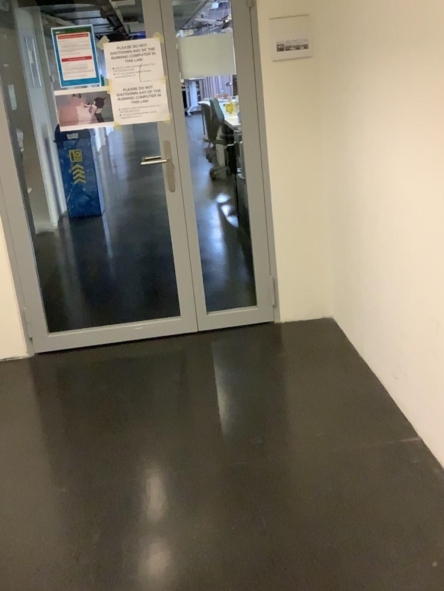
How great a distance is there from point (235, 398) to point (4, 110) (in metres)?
1.93

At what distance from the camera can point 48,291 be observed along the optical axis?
3.91m

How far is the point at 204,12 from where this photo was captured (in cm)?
353

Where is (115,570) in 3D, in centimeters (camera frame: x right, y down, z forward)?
(-34, 88, 223)

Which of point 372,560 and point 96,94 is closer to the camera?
point 372,560

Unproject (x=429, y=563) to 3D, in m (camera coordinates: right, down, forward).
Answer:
(0.64, 0.82, 2.13)

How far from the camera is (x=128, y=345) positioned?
3.95 meters

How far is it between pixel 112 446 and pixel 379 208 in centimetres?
153

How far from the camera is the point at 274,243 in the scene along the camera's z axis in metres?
3.88

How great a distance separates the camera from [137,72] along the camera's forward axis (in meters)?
3.52

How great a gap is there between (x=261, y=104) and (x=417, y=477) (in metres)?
2.08

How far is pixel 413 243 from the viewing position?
2.53m

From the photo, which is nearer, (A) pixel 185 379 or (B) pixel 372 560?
(B) pixel 372 560

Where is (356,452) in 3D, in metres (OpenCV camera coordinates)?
(0.53, 0.62, 2.72)

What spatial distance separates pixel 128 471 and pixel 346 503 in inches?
34.5

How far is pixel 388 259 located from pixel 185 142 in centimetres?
137

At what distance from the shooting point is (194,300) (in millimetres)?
3977

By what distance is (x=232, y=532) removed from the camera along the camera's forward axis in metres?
2.36

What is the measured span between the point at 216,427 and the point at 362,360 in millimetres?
884

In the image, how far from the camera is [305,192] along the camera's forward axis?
3.80m
